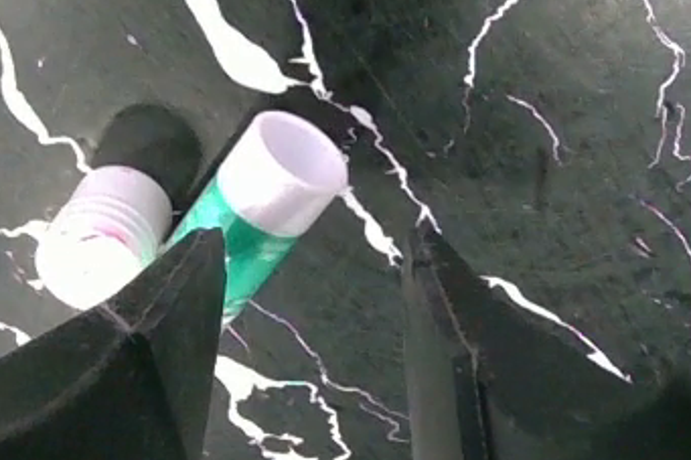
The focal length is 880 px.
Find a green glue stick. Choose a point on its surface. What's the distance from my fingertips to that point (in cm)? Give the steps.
Where the fingertips would meet: pixel (307, 251), depth ≈ 14.9 cm
Green glue stick: pixel (278, 183), depth ≈ 14.9 cm
Ahead = object depth − fingertip depth = 14.9 − 14.9 = 0.0 cm
Right of the fingertips ≈ -0.5 cm
Down from the fingertips ≈ -1.1 cm
Total distance = √(ahead² + right² + down²) = √(0.0² + (-0.5)² + (-1.1)²) = 1.2 cm
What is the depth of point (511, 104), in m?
0.16
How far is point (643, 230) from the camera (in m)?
0.17
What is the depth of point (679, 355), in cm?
18.5
